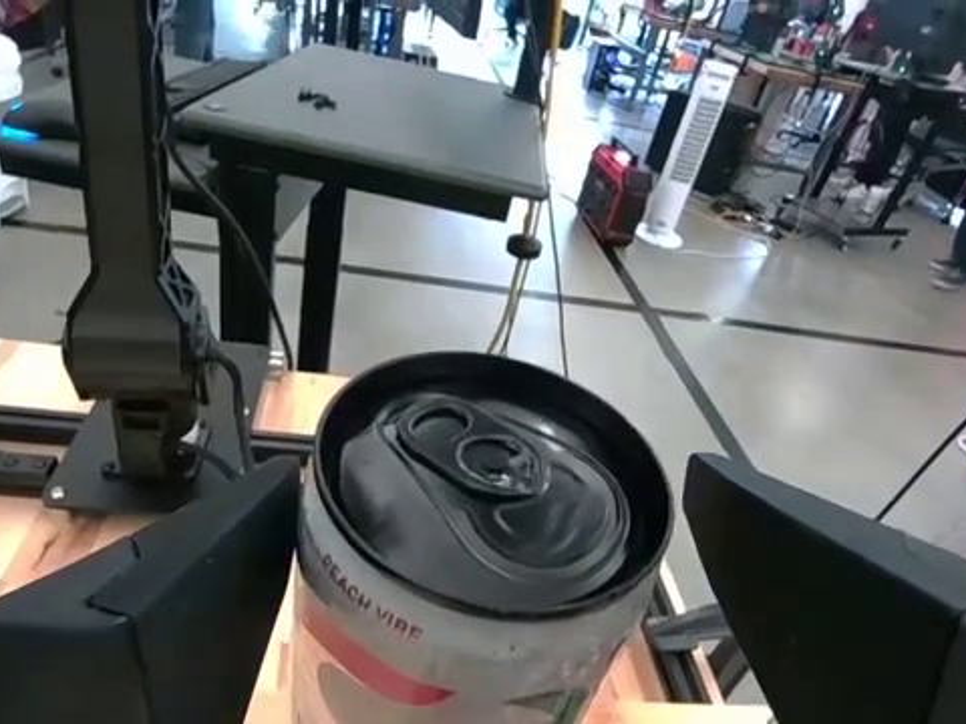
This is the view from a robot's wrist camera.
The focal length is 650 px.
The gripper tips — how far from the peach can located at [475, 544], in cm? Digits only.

2.2

